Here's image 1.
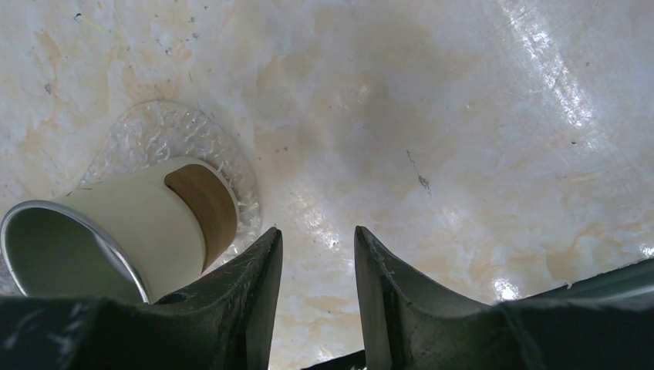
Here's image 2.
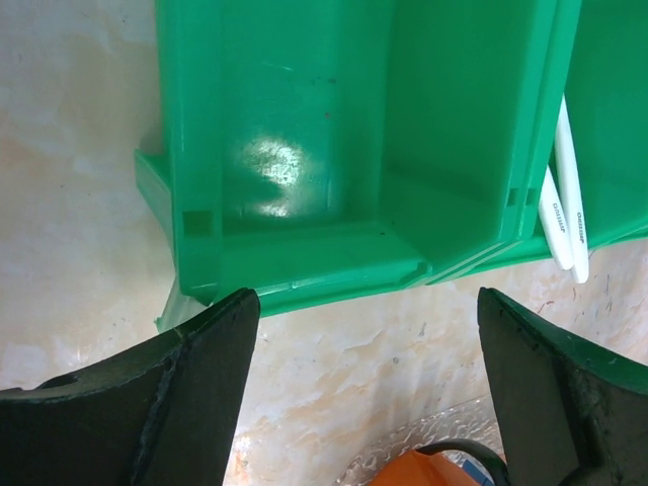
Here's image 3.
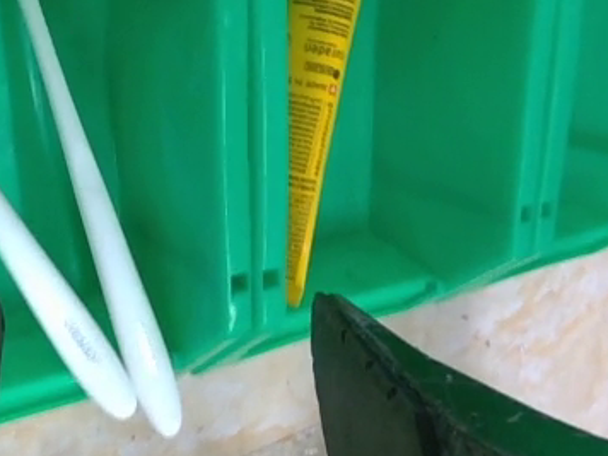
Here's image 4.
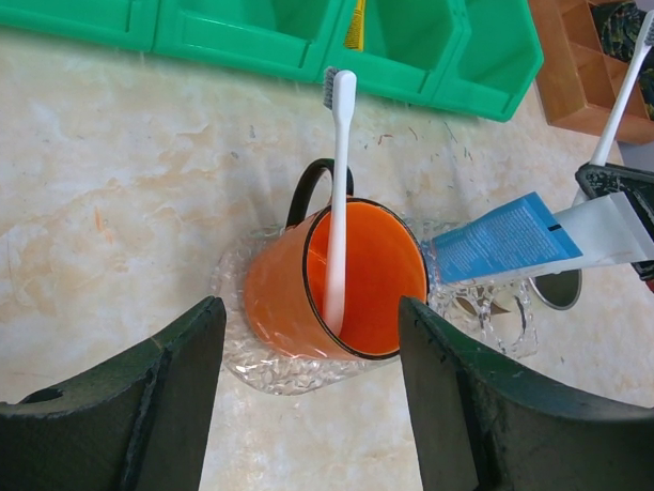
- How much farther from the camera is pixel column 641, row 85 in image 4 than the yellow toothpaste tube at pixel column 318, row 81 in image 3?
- 15.3 inches
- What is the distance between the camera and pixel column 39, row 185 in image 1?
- about 10.2 inches
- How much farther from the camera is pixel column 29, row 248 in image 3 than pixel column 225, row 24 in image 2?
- 2.1 inches
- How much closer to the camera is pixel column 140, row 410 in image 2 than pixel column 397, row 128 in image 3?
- 9.6 inches
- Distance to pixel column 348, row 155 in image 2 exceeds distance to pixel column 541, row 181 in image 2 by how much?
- about 1.9 inches
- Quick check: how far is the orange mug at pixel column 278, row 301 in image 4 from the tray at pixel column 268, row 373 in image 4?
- about 2.9 inches
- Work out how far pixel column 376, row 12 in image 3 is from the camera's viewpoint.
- about 12.5 inches
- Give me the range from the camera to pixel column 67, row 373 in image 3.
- about 9.2 inches
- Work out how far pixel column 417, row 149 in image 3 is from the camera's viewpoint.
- about 12.4 inches
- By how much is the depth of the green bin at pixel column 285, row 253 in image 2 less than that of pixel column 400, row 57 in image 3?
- 5.1 inches
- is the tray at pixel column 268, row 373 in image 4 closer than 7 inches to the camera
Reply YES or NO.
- NO
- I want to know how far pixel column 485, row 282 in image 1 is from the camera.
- about 7.1 inches
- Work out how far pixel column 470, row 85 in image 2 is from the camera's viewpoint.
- about 6.3 inches
